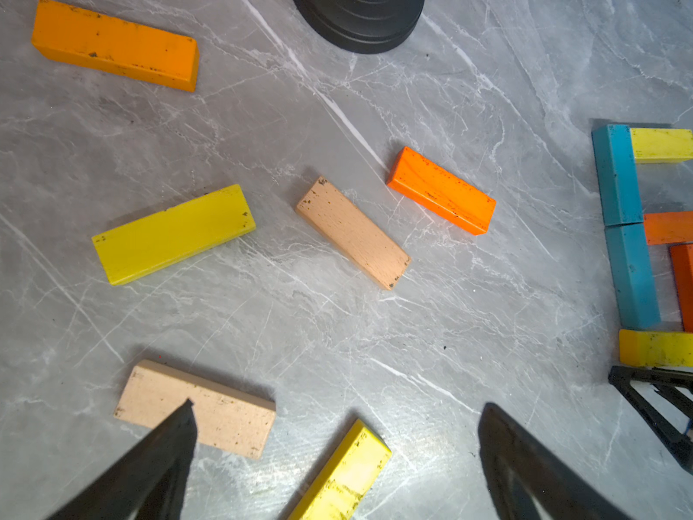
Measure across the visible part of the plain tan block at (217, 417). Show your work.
Actual size ≈ 8.8 cm
Opposite edges: (125, 386), (268, 434)
Apparent size = √((268 − 125)² + (434 − 386)²) = 151 px
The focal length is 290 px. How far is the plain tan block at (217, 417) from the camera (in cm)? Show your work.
Depth = focal length × actual size / apparent size = 290 × 8.8 / 151 = 16.9 cm
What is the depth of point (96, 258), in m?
0.18
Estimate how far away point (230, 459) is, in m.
0.19
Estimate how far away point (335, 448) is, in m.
0.21
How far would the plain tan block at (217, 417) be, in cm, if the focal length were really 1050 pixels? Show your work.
Depth = focal length × actual size / apparent size = 1050 × 8.8 / 151 = 61.2 cm
